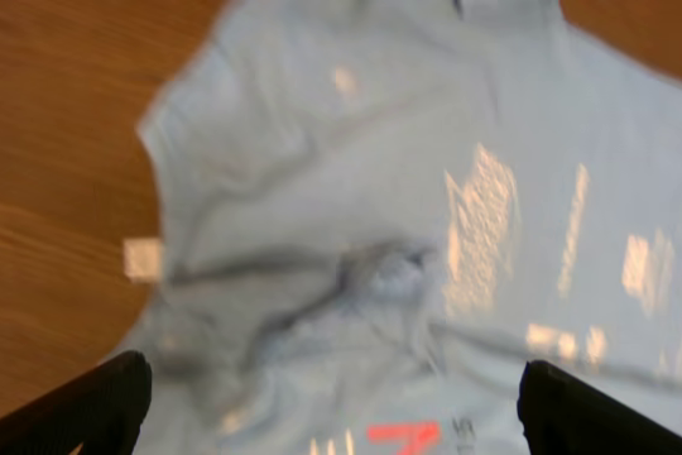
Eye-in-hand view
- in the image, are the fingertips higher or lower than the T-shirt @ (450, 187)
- lower
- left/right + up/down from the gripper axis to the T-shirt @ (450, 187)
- right by 85 millimeters; down by 36 millimeters
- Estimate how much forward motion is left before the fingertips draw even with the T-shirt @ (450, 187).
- 221 millimeters
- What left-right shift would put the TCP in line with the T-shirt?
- right by 85 millimeters
